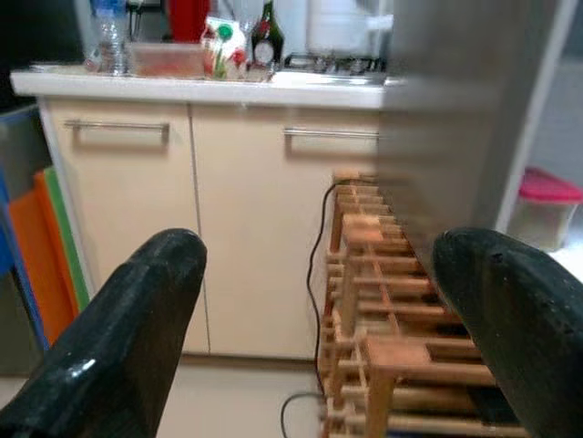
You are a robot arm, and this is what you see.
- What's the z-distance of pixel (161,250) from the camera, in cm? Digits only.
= 8
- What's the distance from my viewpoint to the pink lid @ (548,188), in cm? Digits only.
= 38
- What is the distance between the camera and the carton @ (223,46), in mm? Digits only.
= 686
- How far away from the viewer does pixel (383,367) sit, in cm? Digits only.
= 31
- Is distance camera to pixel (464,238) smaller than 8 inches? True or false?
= True.
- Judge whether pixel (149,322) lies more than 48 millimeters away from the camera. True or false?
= True.
